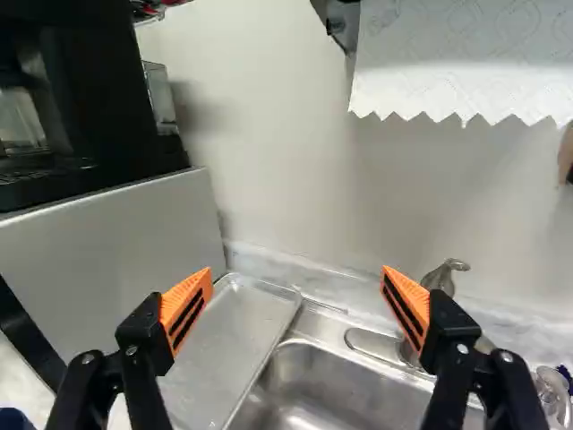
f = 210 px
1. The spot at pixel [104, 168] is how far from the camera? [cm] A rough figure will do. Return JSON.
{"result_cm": 33}
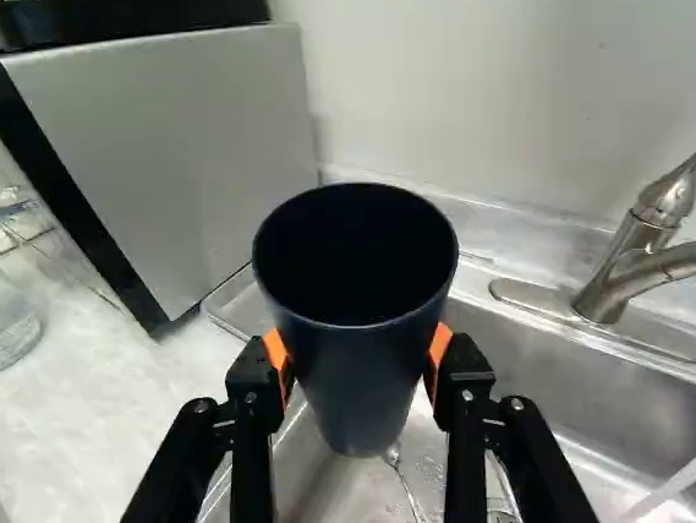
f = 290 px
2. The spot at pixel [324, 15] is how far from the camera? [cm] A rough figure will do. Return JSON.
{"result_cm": 46}
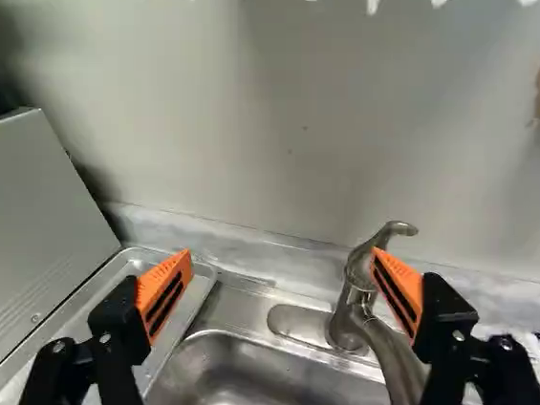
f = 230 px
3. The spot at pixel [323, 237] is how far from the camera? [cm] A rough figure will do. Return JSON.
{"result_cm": 40}
